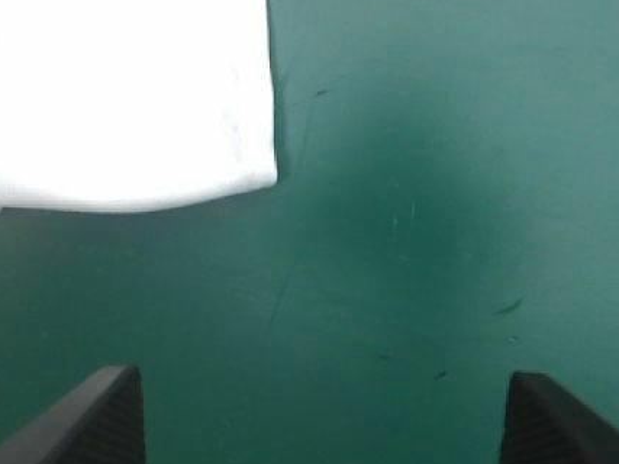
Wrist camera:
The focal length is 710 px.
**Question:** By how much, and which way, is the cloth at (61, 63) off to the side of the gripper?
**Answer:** 80mm left

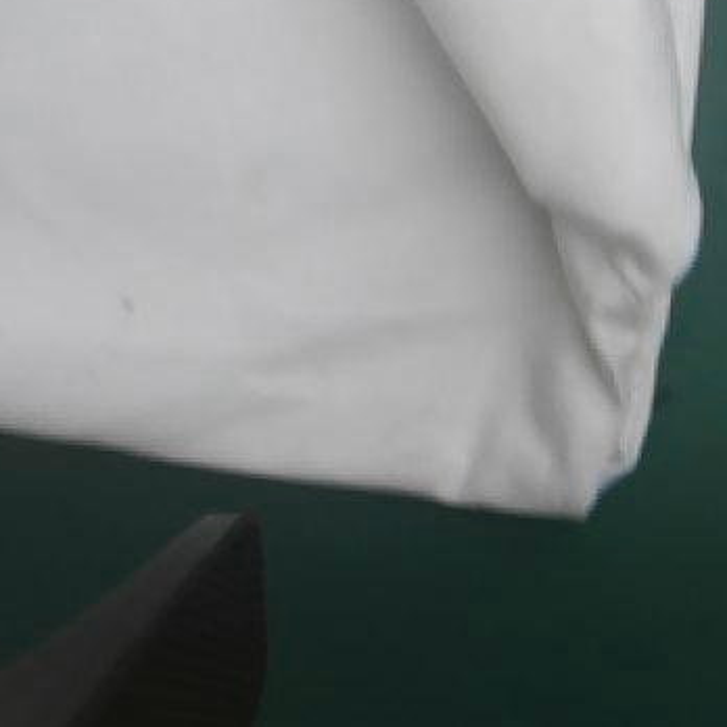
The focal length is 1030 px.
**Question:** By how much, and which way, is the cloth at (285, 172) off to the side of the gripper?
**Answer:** 46mm left

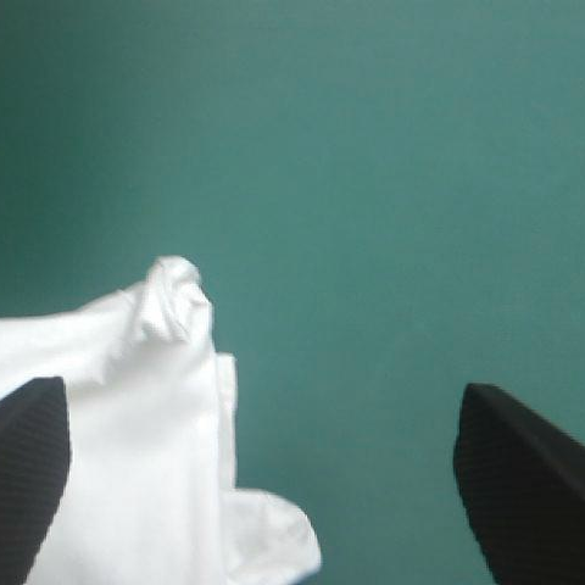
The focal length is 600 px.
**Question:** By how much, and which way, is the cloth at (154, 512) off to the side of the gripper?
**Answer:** 45mm left

